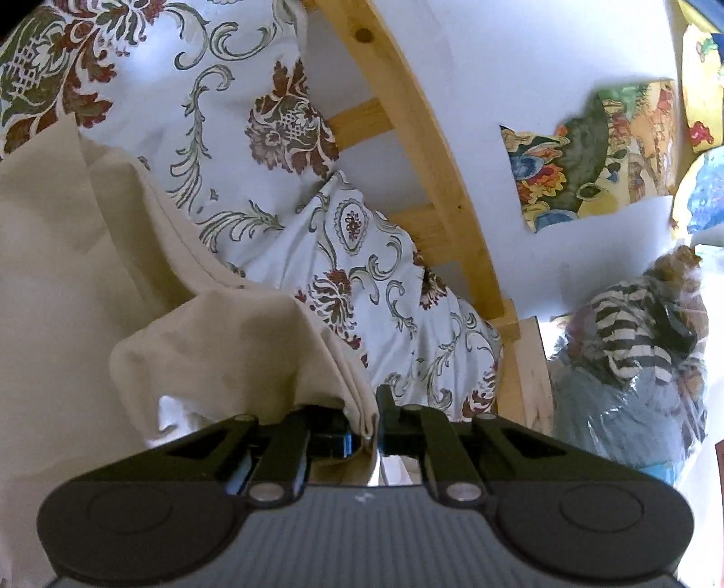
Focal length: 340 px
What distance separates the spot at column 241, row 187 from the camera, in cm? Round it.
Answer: Estimated at 27 centimeters.
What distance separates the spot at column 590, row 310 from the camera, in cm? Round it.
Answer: The camera is 59 centimeters from the spot at column 590, row 310.
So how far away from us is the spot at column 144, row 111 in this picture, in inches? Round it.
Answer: It's 7 inches away.
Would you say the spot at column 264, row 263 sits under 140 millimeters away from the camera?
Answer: no
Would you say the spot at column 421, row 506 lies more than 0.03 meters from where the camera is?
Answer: yes
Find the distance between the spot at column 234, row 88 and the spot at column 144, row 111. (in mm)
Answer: It comes to 105 millimeters.
